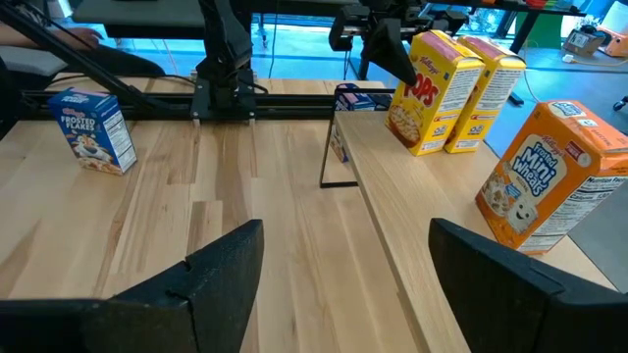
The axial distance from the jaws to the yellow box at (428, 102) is 10 in.
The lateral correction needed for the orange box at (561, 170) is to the right.
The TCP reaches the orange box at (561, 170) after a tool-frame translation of 7 in right, 1 in down and 5 in forward.
